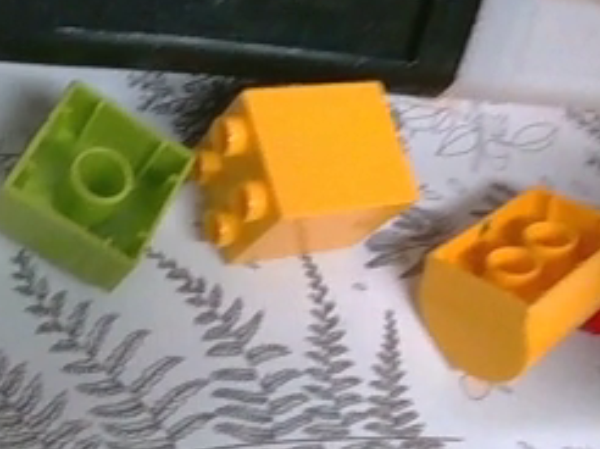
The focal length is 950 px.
Q: To get the green lego at (93, 179) out of the picture by the shortest sideways route, do I slide it left or right?
A: left
Q: A point one quarter of the way from the orange-yellow lego at (303, 167) toward the green lego at (93, 179) lies on which side of the orange-yellow lego at (303, 167), left or right?
A: left
